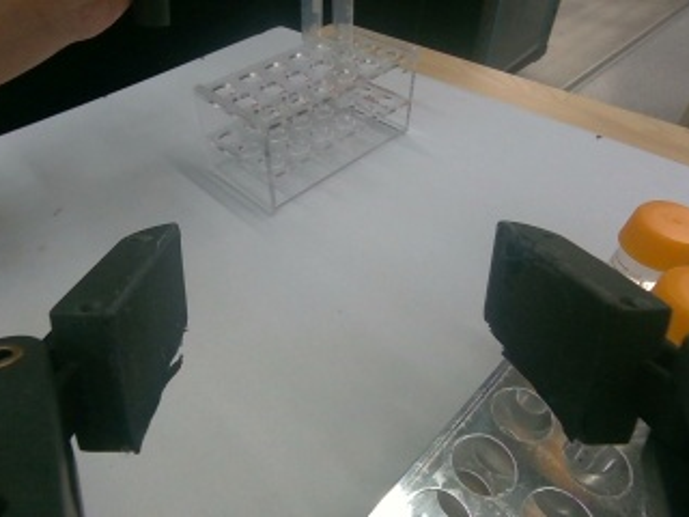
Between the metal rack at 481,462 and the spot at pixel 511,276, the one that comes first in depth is the spot at pixel 511,276.
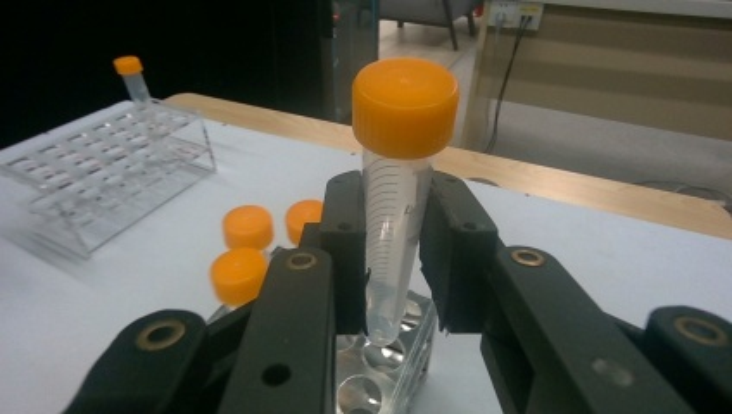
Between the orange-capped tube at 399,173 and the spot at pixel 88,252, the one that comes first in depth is the orange-capped tube at 399,173.
